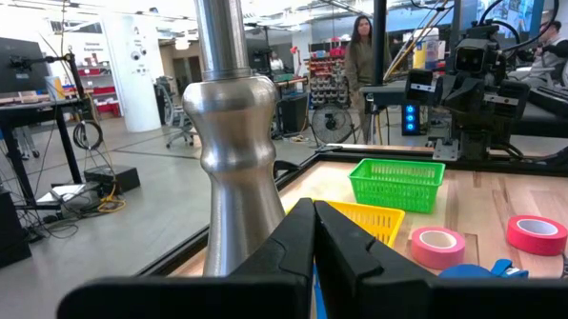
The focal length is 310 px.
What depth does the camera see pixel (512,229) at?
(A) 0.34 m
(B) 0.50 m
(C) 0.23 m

A

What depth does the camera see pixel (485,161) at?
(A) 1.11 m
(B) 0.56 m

B

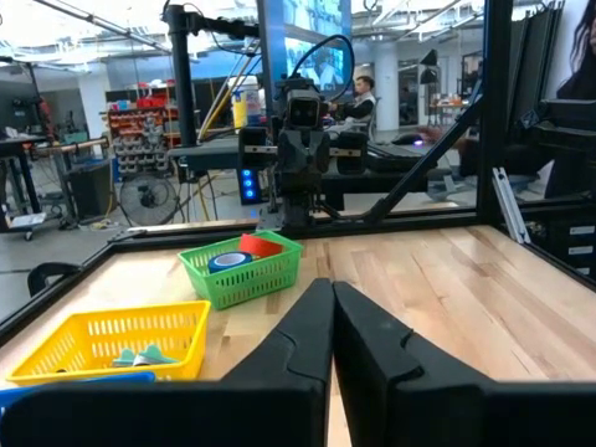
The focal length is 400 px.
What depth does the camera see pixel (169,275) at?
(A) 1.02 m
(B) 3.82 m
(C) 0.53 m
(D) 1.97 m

C

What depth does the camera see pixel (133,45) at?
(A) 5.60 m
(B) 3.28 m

B

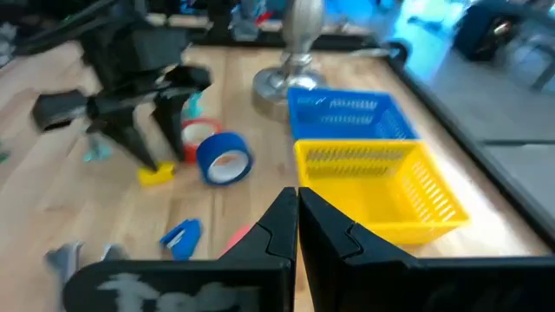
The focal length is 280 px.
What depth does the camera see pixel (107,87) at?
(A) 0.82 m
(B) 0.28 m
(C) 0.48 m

B

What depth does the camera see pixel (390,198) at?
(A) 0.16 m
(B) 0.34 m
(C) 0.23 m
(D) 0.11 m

B

